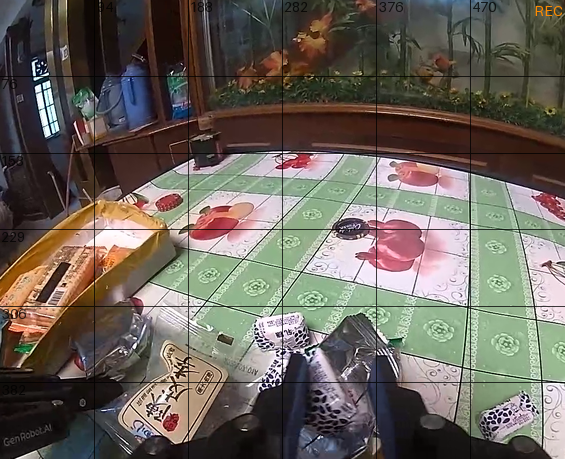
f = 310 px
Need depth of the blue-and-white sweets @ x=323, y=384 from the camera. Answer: 112 millimeters
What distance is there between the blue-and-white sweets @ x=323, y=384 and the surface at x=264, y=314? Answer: 117 millimeters
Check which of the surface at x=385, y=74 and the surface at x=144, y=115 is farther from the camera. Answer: the surface at x=144, y=115
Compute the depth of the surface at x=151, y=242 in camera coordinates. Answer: 279 millimeters
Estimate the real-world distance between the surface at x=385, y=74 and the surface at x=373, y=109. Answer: 169 millimeters
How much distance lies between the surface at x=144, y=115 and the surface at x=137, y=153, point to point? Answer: 221 millimeters
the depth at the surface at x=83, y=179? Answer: 1955 millimeters
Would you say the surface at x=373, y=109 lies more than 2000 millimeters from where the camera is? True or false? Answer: false
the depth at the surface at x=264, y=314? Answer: 226 millimeters
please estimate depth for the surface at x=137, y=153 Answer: 1439 millimeters
